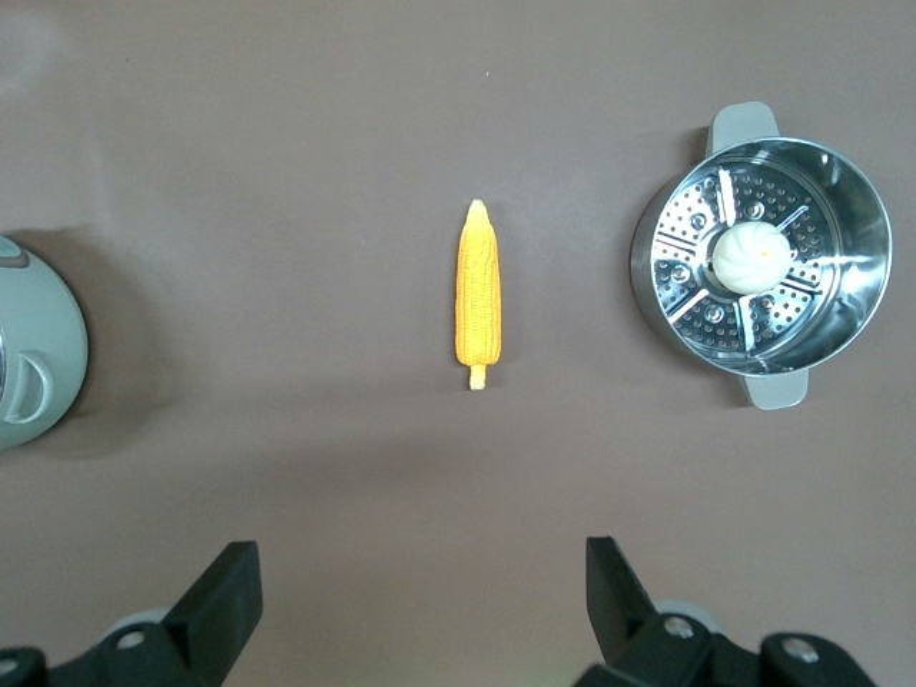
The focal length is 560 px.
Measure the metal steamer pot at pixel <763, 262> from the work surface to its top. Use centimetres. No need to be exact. 7cm
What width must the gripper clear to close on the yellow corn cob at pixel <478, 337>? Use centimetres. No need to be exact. 5cm
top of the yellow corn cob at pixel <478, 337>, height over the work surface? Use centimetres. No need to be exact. 4cm
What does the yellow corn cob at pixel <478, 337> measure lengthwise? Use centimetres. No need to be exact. 20cm
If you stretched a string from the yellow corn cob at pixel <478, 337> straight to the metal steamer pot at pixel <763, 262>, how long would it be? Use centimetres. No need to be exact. 30cm
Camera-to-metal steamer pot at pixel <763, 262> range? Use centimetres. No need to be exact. 57cm
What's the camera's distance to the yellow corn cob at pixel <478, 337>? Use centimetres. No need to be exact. 59cm
